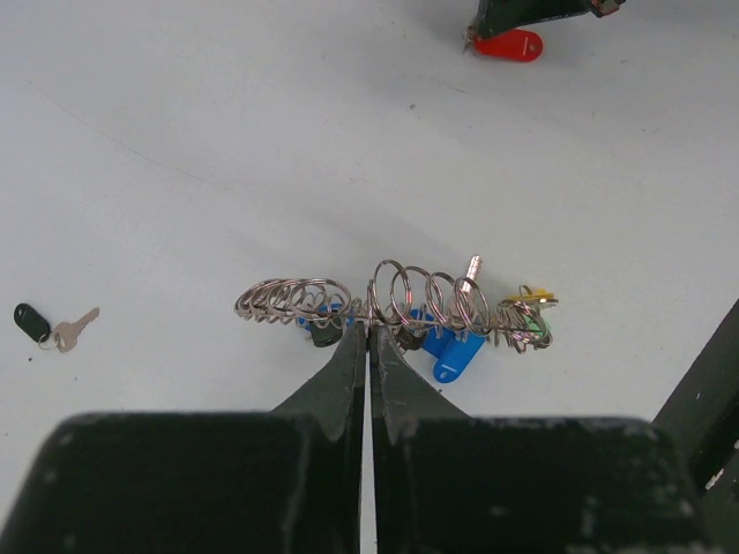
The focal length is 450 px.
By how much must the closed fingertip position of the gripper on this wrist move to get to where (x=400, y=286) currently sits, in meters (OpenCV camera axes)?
(0.021, -0.013, 0.177)

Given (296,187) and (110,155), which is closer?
(296,187)

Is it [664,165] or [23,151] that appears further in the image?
[23,151]

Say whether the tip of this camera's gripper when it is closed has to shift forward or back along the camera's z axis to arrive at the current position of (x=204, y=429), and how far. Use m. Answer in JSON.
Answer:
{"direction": "back", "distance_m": 0.115}

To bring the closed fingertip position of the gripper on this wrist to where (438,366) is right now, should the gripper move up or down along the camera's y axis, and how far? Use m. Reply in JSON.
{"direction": "down", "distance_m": 0.039}

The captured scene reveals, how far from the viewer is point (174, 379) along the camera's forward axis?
365 millimetres

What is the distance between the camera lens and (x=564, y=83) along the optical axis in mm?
310

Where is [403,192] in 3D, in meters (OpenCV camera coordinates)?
(0.022, -0.065, 0.331)

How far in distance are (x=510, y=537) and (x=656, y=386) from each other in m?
0.30

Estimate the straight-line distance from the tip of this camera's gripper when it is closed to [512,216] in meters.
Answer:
0.20

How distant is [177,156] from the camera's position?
0.39 m

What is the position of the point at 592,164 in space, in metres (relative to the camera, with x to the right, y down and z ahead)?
(0.147, -0.078, 0.300)

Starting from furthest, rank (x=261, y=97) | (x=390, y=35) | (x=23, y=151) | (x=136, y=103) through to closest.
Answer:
(x=23, y=151)
(x=136, y=103)
(x=261, y=97)
(x=390, y=35)

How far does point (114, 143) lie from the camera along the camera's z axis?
1.331ft

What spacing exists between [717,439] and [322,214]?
297 mm

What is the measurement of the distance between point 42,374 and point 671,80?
1.799 ft

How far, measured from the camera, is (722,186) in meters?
0.28

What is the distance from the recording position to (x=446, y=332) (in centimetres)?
29.9

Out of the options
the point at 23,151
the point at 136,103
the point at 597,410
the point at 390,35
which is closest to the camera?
the point at 597,410

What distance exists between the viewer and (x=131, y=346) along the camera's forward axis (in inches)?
14.94

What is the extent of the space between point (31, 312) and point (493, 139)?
0.43m

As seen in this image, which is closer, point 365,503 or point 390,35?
point 365,503

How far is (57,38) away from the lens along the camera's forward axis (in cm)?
43.5

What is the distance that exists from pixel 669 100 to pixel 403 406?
31.4 centimetres

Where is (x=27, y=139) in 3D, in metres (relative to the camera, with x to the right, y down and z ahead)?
(-0.336, -0.138, 0.434)

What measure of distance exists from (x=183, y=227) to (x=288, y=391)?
0.17 m

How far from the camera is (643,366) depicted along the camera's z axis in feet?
0.92
